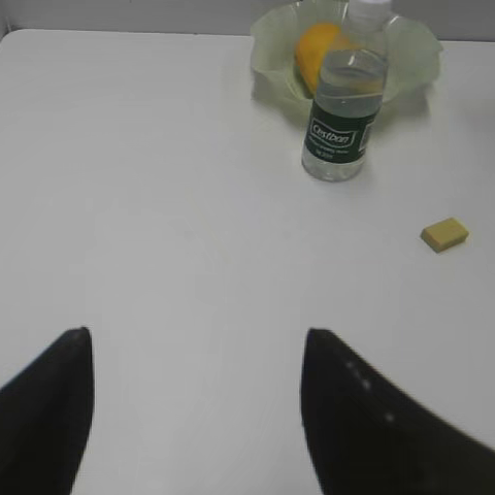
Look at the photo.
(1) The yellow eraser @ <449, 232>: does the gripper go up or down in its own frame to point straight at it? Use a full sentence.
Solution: In the end effector's frame, the vertical direction toward the yellow eraser @ <449, 232> is down.
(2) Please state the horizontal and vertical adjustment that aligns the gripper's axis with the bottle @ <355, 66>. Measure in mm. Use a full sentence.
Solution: The in-plane displacement from the gripper axis to the bottle @ <355, 66> amounts to 134 mm right and 47 mm up.
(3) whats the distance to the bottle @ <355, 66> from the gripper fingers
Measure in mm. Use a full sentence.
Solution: The gap from the gripper tips to the bottle @ <355, 66> is around 364 mm.
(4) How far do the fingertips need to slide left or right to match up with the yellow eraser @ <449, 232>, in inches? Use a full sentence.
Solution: Measured sideways from the fingers, the position of the yellow eraser @ <449, 232> is 8.7 in right.
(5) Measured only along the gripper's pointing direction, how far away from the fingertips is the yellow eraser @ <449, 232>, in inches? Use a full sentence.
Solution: Along the gripper's pointing direction, the yellow eraser @ <449, 232> lies ahead of the fingertips by 12.0 in.
